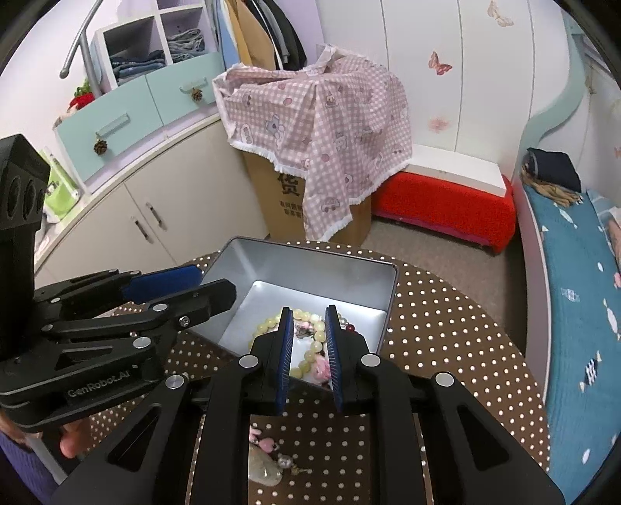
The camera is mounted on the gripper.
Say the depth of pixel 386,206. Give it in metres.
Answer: 1.207 meters
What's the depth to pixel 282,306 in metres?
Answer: 0.230 meters
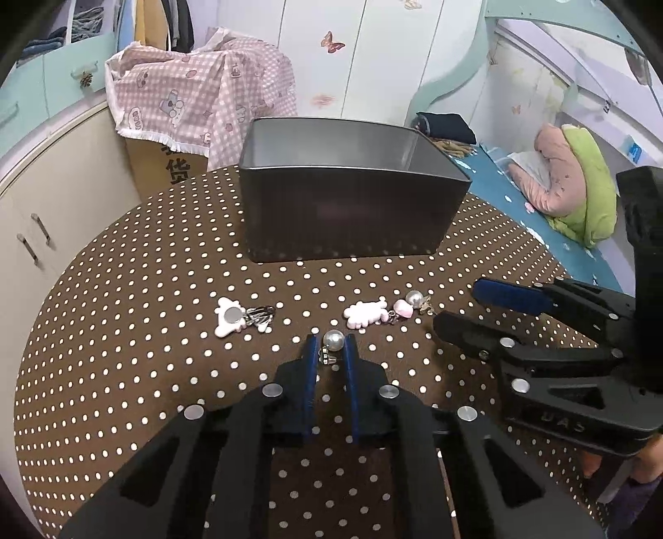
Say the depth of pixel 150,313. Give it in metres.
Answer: 0.128 meters
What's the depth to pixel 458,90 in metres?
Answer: 1.077 meters
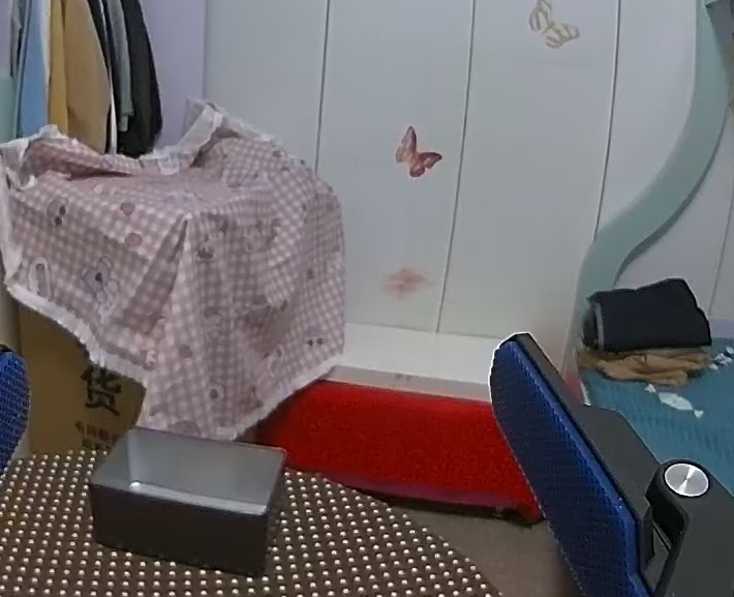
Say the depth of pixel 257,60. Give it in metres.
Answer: 1.707 meters
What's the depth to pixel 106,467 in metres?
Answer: 0.476 meters
